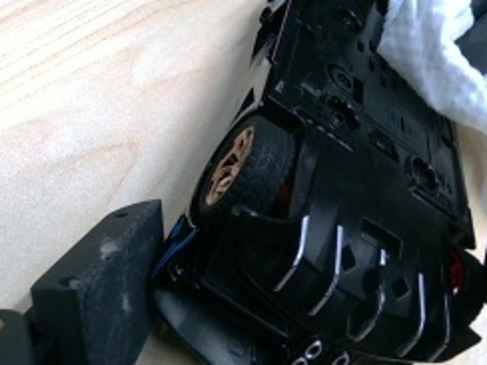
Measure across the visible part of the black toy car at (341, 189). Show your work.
Real size ≈ 5.8 cm
Endpoints: (224, 141), (473, 244)
Size in pixels = √((473 - 224)² + (244 - 141)²) = 269 px
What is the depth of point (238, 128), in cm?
8.2
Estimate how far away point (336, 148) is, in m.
0.083
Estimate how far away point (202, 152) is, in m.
0.127
